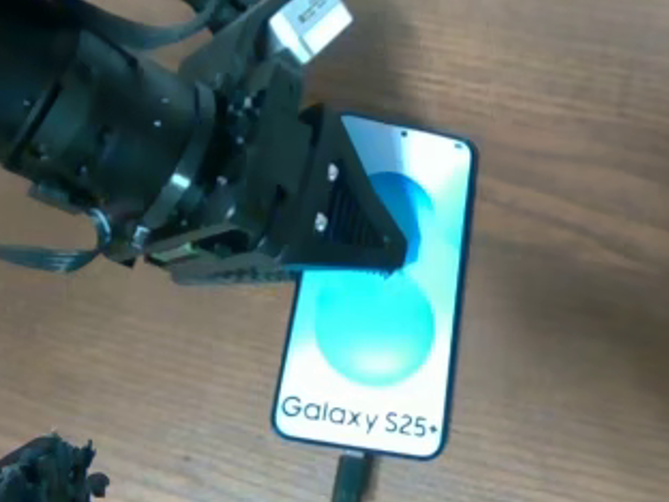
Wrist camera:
Input: Say the depth of the surface at x=213, y=473. In mm, please.
Output: 317 millimeters.
Input: camera to the surface at x=511, y=352 distance pls
In mm, please.
Output: 315 millimeters.
Input: Quick check: how far is the surface at x=13, y=20 from the surface at x=73, y=54, in mm?
Output: 18 millimeters.
Input: Please give distance of the surface at x=387, y=427 from the surface at x=511, y=352. In mm, please.
Output: 67 millimeters.
Input: nearer the camera? the surface at x=13, y=20 or the surface at x=112, y=344
Output: The surface at x=13, y=20.
Input: What is the distance between the camera and the surface at x=387, y=427, in mm?
Output: 302 millimeters.
Input: Tell me the distance from the viewpoint to the surface at x=73, y=54. In mm, please.
Output: 220 millimeters.
Input: What is the distance between the camera and the surface at x=164, y=200, in mm?
Output: 242 millimeters.
